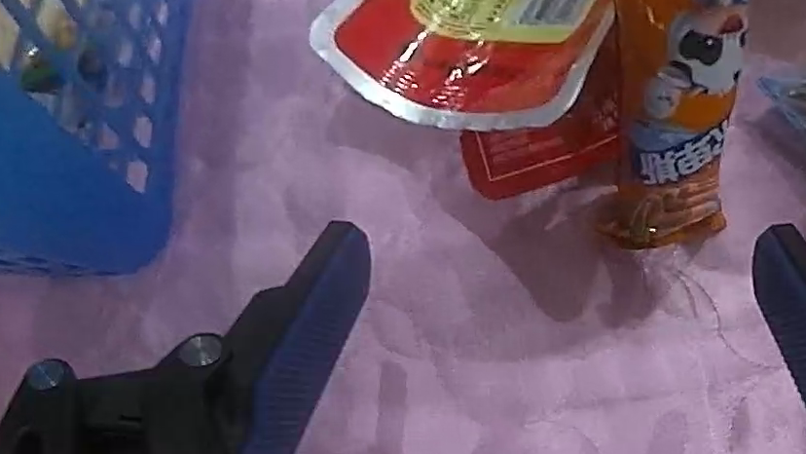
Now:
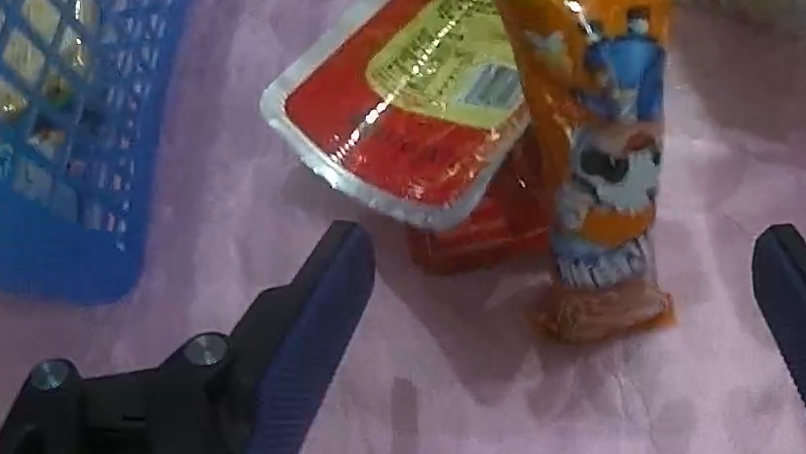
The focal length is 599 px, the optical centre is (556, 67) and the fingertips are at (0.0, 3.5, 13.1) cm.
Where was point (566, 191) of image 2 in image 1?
[661, 79]
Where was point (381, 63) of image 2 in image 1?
out of view
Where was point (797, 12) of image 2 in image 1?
out of view
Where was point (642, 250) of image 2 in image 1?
[723, 137]
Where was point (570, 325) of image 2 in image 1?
[644, 227]
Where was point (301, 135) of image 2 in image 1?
[353, 65]
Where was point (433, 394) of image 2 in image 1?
[507, 315]
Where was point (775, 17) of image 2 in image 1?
out of view
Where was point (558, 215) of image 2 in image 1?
[646, 108]
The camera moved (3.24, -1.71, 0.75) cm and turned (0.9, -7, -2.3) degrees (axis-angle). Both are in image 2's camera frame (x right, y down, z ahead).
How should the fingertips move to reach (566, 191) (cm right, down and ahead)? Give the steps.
Same point in image 1: (661, 79)
Lens distortion: small
Corrected for the turn = (661, 79) rotated by (-0.9, 7, 2.3) degrees = (738, 95)
Disparity in x = 738 − 566 = 172 px
Pixels from centre = 738 − 556 = 182 px
Depth = (focal length × move right − pixels from centre × move ahead) ÷ disparity = (599 × 3.24 − 182 × 0.75) ÷ 172 = (1940.76 − 136.5) ÷ 172 = 1804.26 ÷ 172 = 10.5 cm
Right of the camera = (x − centre x) × depth ÷ focal length = (566 − 556) × 10.5 ÷ 599 = 0.2 cm
Down from the camera = (y − centre y) × depth ÷ focal length = (191 − 67) × 10.5 ÷ 599 = 2.2 cm
Offset = (right, down, depth) − fingertips = (0.2, 2.2, 10.5) − (0.0, 3.5, 13.1) = (0.2, -1.3, -2.6) cm
Would closing now pinch that exact spot? no
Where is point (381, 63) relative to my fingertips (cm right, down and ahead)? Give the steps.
Same point in image 1: out of view, so can't triangulate
Depth by eye ≈ 15.5 cm
Right of the camera ≈ -4.7 cm
Down from the camera ≈ -0.1 cm
Offset = (right, down, depth) − fingertips = (-4.7, -0.1, 15.5) − (0.0, 3.5, 13.1) = (-4.7, -3.6, 2.4) cm
Would closing now pinch that exact spot? no
